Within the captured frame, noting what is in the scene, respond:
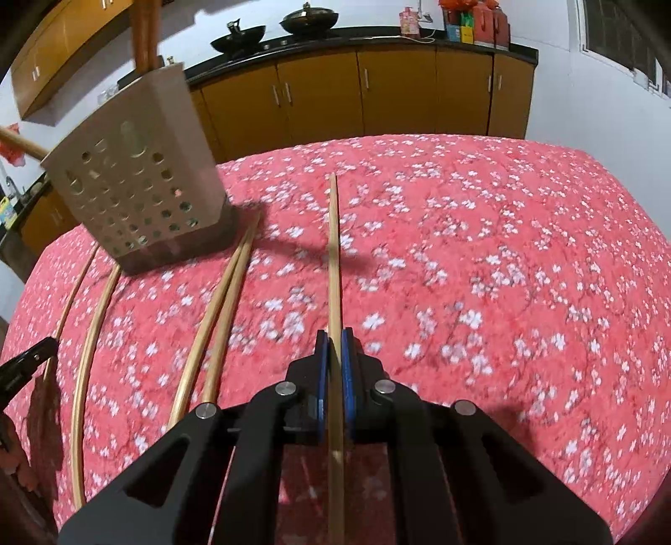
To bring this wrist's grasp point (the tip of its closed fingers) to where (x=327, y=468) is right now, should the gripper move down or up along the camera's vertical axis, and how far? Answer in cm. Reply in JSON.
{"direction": "down", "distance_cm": 5.0}

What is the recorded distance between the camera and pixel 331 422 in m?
0.102

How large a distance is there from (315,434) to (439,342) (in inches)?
3.29

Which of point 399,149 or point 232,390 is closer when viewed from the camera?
point 232,390

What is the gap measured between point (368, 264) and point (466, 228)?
0.082m

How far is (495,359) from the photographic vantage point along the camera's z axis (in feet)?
0.361

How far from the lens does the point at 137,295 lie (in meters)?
0.170

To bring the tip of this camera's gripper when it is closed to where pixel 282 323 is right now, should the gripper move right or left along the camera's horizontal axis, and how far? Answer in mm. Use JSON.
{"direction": "left", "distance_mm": 31}

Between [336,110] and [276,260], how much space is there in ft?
4.019

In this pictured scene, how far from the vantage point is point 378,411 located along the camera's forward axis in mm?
71

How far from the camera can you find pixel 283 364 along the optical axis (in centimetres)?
12.6

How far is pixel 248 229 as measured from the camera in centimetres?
19.8

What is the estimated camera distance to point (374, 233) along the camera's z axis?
17.9 centimetres

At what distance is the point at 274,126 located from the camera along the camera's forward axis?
1121 millimetres

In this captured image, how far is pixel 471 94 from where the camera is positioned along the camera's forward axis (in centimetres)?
103.6

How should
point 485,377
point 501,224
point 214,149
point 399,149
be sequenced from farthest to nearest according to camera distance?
point 214,149 > point 399,149 > point 501,224 > point 485,377

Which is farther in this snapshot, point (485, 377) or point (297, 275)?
point (297, 275)

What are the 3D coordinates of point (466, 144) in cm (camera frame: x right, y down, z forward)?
(16.5, -16.1, 26.8)

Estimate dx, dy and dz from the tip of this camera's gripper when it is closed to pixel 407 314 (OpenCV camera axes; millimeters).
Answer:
(38, -14, 6)

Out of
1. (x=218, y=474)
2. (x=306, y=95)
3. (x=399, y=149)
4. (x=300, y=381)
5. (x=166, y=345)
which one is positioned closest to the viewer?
(x=218, y=474)

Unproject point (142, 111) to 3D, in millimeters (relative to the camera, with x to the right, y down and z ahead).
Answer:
(-110, -92, 95)

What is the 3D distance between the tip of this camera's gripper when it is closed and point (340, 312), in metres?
0.018

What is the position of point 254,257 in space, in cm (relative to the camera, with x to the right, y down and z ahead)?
(-5.7, -1.1, 17.9)

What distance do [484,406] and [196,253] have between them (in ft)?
0.718

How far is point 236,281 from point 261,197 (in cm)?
10.1

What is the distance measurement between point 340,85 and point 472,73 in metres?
0.741
